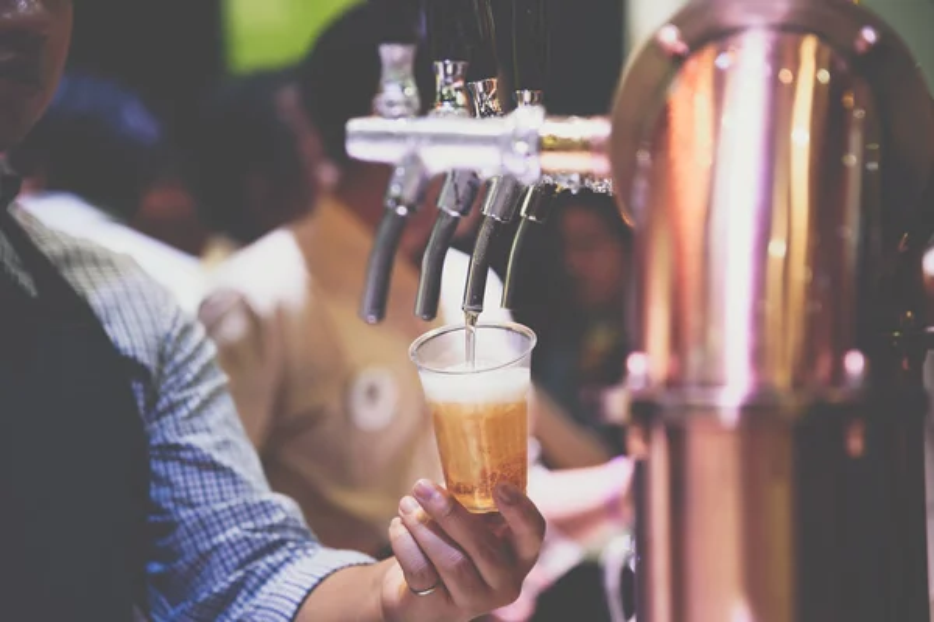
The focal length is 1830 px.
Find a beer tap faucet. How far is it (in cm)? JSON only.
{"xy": [400, 179], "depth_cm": 98.0}
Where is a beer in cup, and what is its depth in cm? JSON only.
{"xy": [478, 406], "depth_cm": 120.4}
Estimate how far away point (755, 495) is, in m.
0.866
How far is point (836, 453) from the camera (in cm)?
87.4
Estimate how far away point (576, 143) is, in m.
0.954
